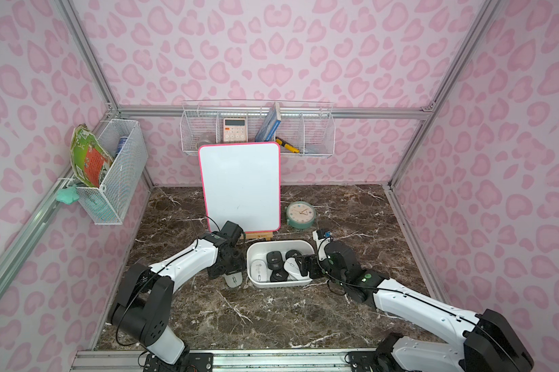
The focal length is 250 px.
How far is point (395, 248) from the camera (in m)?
1.01
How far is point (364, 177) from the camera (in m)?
1.25
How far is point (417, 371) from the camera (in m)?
0.59
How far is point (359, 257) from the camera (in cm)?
97.5
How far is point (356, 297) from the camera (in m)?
0.61
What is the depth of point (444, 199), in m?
0.95
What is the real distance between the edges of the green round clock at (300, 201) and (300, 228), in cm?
12.6
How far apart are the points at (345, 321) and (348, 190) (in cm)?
60.8
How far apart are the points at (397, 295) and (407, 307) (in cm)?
3.0
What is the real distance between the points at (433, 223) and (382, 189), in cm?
27.9
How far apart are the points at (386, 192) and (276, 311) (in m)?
0.78
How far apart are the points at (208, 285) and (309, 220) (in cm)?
47.4
